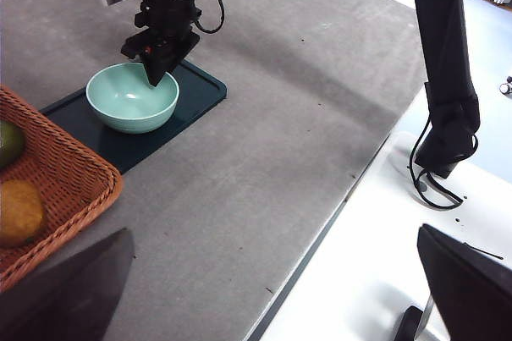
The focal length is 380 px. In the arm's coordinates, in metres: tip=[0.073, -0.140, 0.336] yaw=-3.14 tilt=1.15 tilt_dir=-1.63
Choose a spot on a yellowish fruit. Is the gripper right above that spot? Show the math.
Yellowish fruit: pixel (19, 211)
Going straight down, the gripper lands: below the picture
Gap right in the picture ≈ -0.235 m
Gap up in the picture ≈ 0.165 m
Picture right, in the arm's axes = (cos(yaw), sin(yaw)) = (cos(-3.14), sin(-3.14)) = (-1.000, -0.002)
Picture up, in the arm's axes = (-sin(yaw), cos(yaw)) = (0.002, -1.000)
Move = gap right × picture right + gap up × picture up = -0.235 × (-1.000, -0.002) + 0.165 × (0.002, -1.000) = (0.235, -0.165) m
Goal = tip + move = (0.073, -0.140) + (0.235, -0.165) = (0.308, -0.305) m
Distance to move = √(0.235² + (-0.165)²) = 0.287 m
Lined up (within 0.02 m)? 0.287 ≥ 0.02, so no
